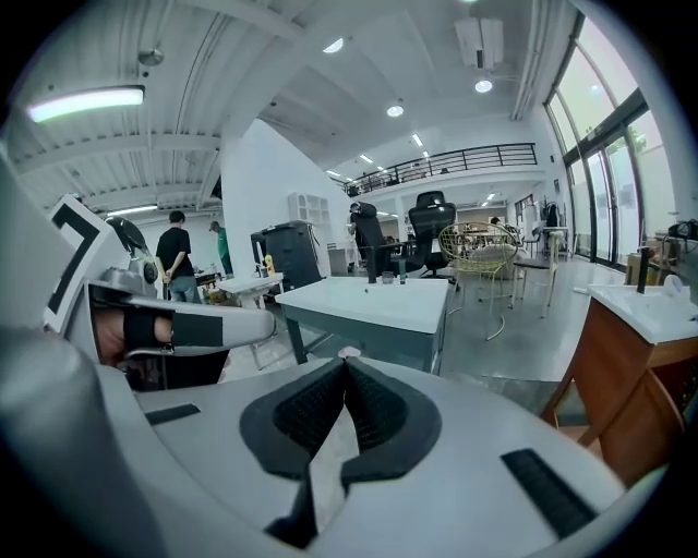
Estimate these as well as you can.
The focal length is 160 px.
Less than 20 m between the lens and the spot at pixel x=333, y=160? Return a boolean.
true
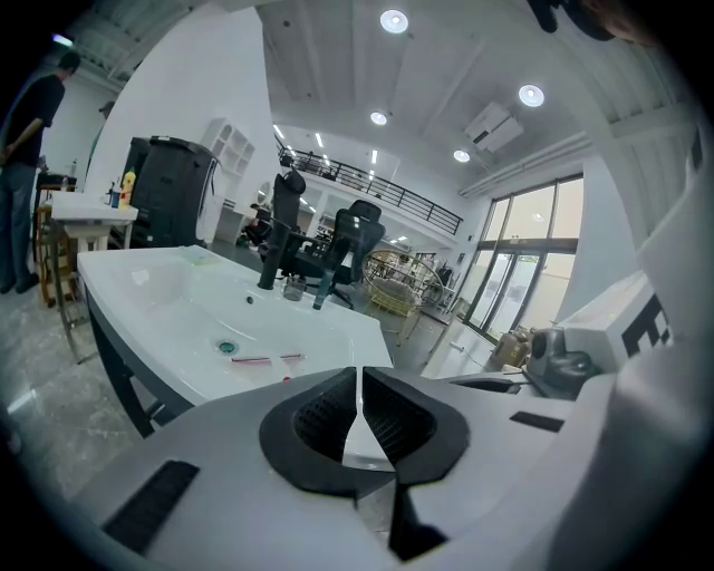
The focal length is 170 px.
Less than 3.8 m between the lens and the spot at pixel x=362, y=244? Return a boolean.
true
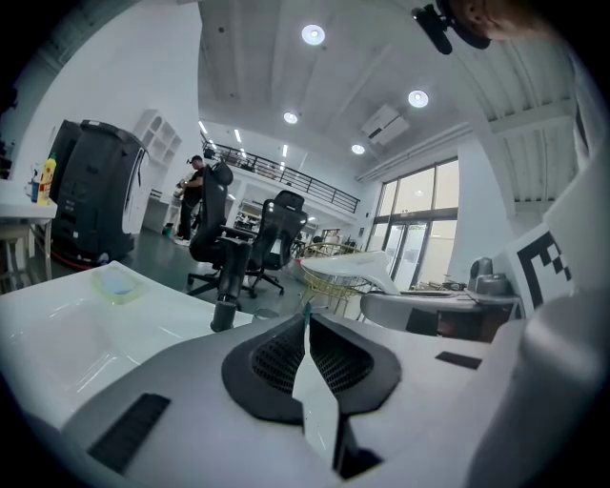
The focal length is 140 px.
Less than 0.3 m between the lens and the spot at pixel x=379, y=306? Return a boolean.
true
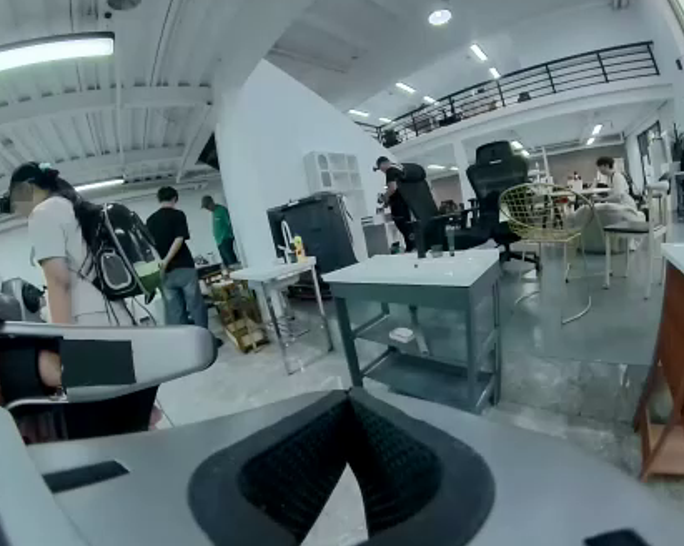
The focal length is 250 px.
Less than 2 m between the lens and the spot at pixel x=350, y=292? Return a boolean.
true
